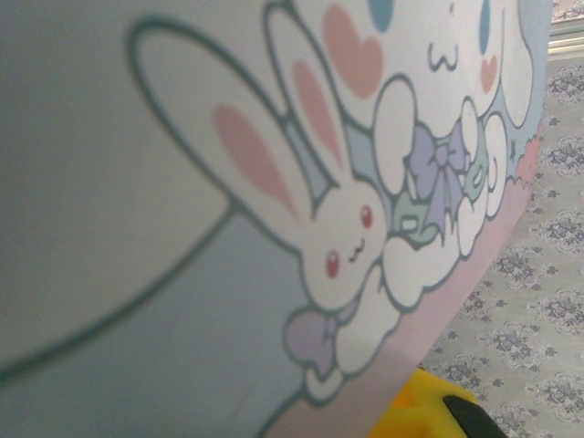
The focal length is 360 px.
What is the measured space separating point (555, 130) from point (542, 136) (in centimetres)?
1.9

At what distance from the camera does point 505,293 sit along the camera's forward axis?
1.764 ft

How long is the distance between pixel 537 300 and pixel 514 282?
0.123 ft

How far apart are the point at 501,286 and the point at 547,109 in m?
0.289

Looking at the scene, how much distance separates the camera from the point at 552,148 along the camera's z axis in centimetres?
54.6

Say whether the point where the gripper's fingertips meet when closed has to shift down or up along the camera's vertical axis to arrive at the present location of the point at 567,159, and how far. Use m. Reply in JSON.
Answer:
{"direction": "up", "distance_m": 0.126}

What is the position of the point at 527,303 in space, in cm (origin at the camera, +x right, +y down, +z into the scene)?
(34.2, 12.4, 52.3)

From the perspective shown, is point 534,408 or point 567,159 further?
point 567,159

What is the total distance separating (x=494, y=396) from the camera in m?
0.516

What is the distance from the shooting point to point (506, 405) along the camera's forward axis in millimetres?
507

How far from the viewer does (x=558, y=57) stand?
562mm

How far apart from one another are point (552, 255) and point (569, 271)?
1.16 inches

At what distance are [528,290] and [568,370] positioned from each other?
11.4 centimetres

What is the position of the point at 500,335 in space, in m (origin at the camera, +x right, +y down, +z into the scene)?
(0.304, 0.173, 0.529)

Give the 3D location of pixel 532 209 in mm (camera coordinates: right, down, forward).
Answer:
(363, -16, 545)

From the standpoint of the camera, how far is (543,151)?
552 millimetres

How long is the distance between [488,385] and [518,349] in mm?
69

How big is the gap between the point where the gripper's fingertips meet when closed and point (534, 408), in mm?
568

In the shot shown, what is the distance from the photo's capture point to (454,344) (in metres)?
0.551

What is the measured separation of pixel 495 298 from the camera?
21.32 inches

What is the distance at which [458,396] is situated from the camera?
0.199ft
